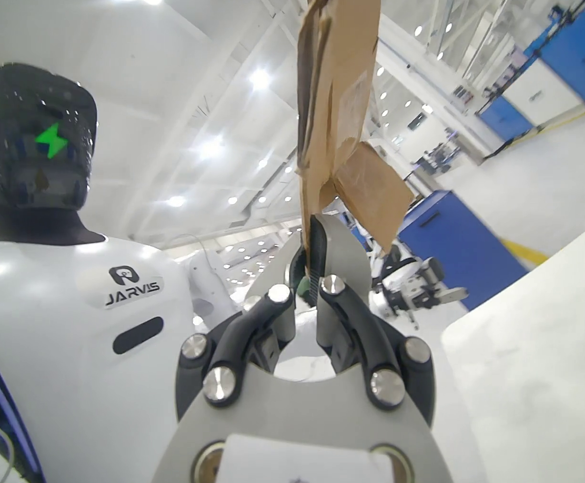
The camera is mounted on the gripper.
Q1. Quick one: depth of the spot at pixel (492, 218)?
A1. Approximately 2544 mm.

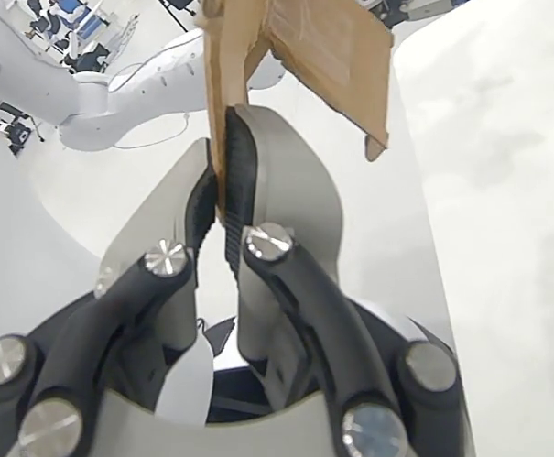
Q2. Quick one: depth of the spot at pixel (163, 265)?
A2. Approximately 84 mm.

